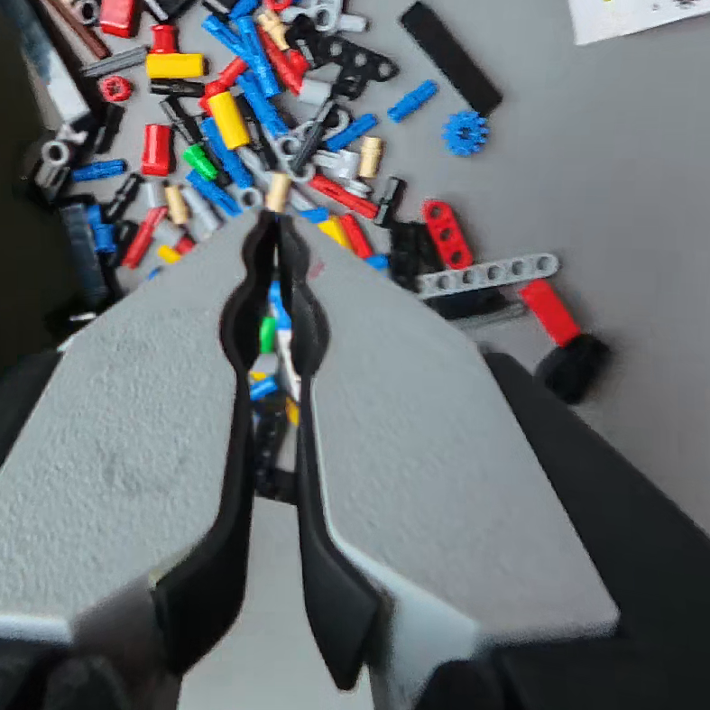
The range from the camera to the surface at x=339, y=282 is 110 mm.
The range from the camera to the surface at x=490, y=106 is 218 mm.
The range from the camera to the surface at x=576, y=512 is 79 mm.
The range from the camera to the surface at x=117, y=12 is 198 mm.
